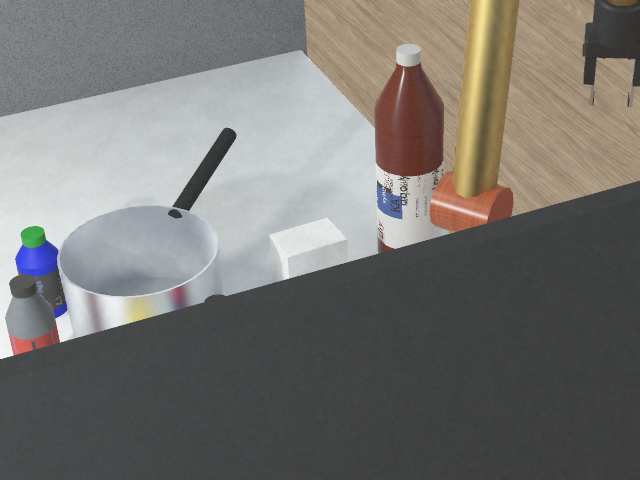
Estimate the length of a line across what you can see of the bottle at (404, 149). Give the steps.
Physical size ≈ 8.6 cm
Edge pixels: (375, 149), (443, 149)
Size in the image = 443 − 375 = 68 px
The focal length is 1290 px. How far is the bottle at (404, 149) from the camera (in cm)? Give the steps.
Distance = focal length × physical size ÷ size in the image = 1290 × 8.6 ÷ 68 = 163.1 cm
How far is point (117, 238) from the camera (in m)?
1.693
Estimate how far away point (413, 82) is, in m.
1.586
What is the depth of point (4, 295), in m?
1.726
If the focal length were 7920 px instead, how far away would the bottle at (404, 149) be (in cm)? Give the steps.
Distance = focal length × physical size ÷ size in the image = 7920 × 8.6 ÷ 68 = 1001.6 cm
